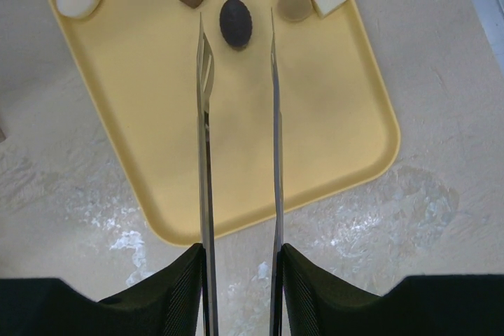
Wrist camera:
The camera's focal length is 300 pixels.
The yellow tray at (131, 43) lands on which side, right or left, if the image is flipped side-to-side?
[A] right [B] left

A

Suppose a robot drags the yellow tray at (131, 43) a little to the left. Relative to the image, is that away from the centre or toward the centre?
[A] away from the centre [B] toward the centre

A

